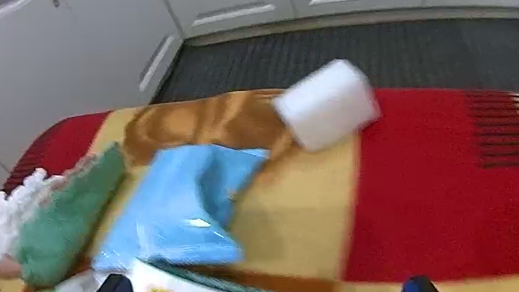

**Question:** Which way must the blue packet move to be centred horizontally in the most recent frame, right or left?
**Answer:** Right.

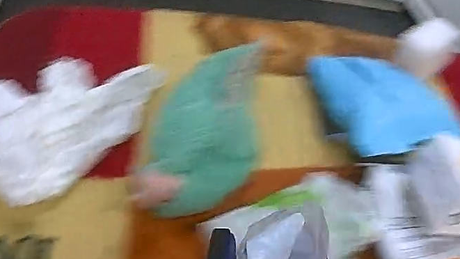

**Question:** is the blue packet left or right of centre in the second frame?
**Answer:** Right.

